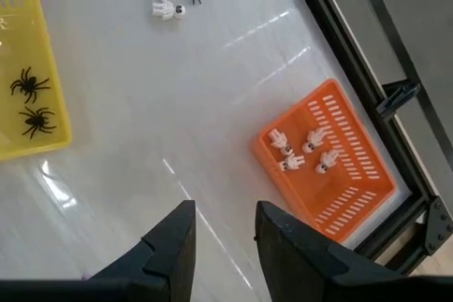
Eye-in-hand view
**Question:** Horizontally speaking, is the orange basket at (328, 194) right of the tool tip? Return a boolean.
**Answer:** true

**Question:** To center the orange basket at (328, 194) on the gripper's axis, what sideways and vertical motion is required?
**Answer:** right: 0.145 m and down: 0.111 m

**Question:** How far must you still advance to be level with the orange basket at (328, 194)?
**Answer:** approximately 0.250 m

